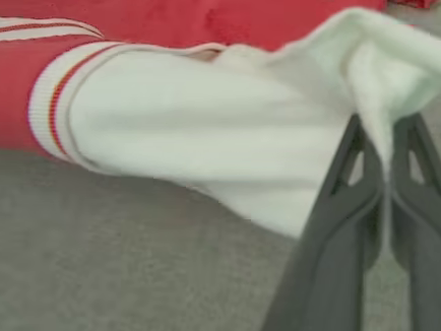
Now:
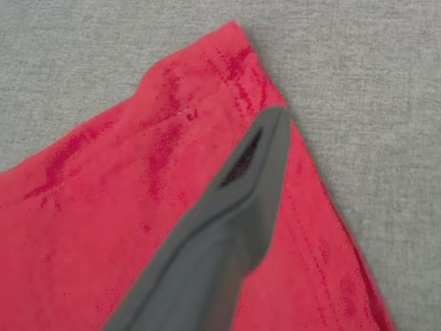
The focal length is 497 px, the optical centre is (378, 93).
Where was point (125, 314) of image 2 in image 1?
on the gripper
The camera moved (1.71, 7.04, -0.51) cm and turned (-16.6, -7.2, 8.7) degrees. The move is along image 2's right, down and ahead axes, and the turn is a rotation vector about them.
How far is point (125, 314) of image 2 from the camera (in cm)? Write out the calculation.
Same point in image 1: it moves with the camera, so can't triangulate
Depth ~ 6.4 cm
